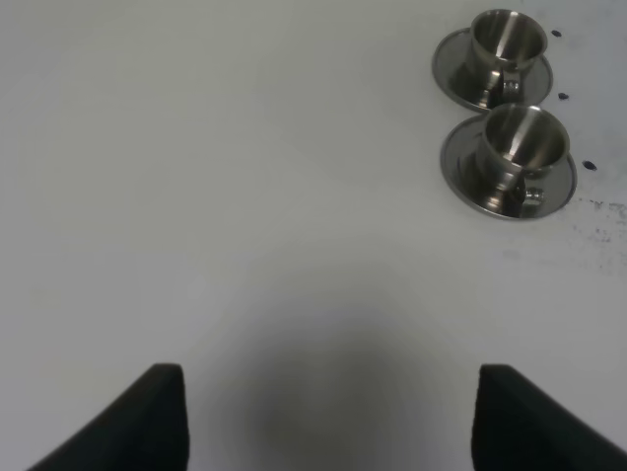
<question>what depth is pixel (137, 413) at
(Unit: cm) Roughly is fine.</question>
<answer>10 cm</answer>
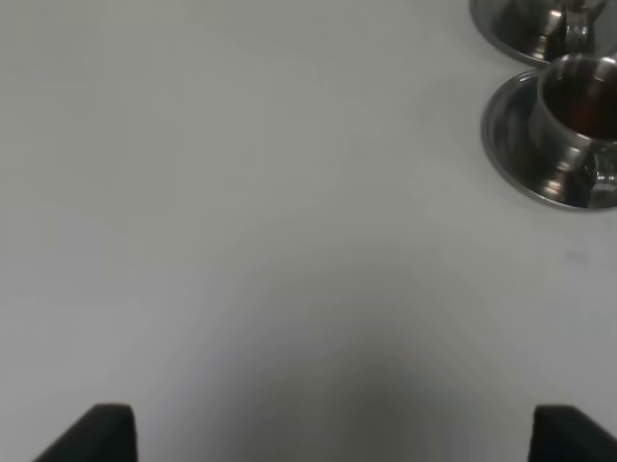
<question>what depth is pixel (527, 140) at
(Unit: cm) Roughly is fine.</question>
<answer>47 cm</answer>
